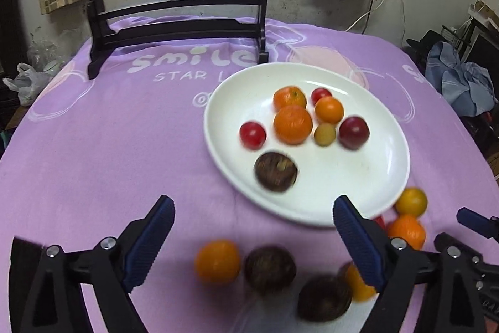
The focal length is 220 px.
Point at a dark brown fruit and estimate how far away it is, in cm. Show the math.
Position in the image: (276, 172)
Edges: (259, 156), (290, 186)
Size in the image = √((290 − 259)² + (186 − 156)²) = 43 px
Real size ≈ 4.1 cm
Distance = focal length × real size / size in the image = 220 × 4.1 / 43 = 21.0 cm
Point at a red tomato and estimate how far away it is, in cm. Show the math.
Position in the image: (252, 136)
Edges: (248, 121), (257, 150)
Size in the image = √((257 − 248)² + (150 − 121)²) = 30 px
Real size ≈ 3.2 cm
Distance = focal length × real size / size in the image = 220 × 3.2 / 30 = 23.5 cm
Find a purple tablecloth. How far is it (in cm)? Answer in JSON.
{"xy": [96, 148], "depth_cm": 22.7}
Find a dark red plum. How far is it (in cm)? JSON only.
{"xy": [353, 133], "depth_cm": 23.1}
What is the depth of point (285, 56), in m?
0.40
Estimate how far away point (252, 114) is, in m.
0.28
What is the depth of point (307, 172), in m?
0.23
